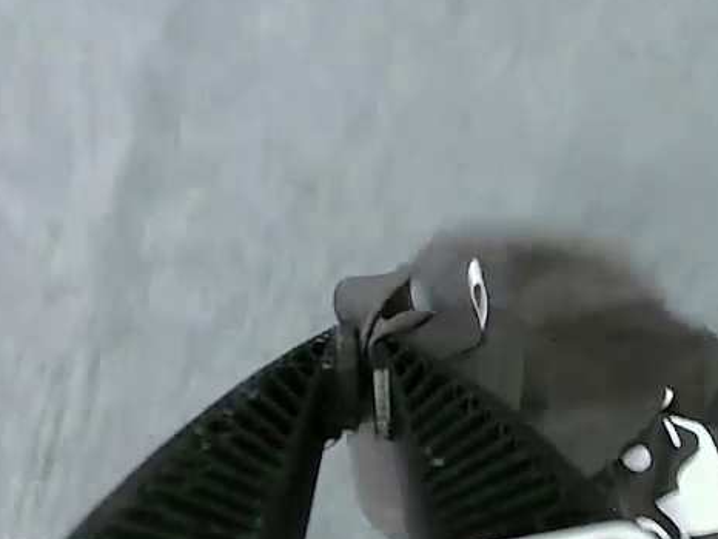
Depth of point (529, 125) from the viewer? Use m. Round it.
Around 0.38 m.

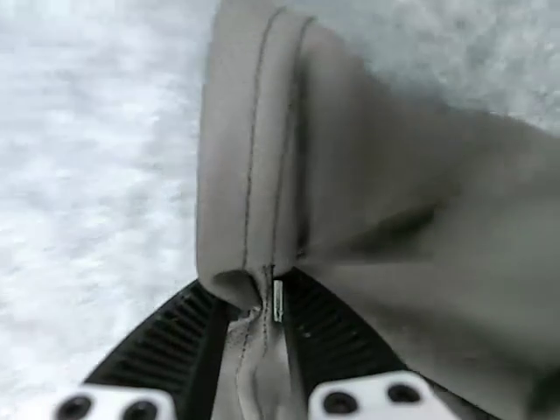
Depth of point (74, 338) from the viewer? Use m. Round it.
Around 0.15 m.

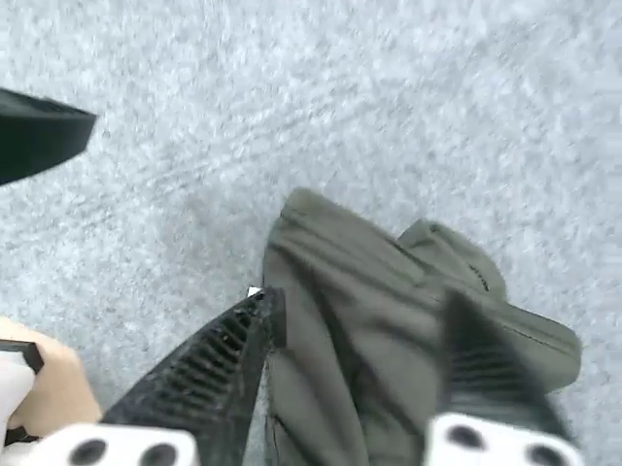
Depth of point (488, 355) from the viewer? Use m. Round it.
Around 0.09 m.

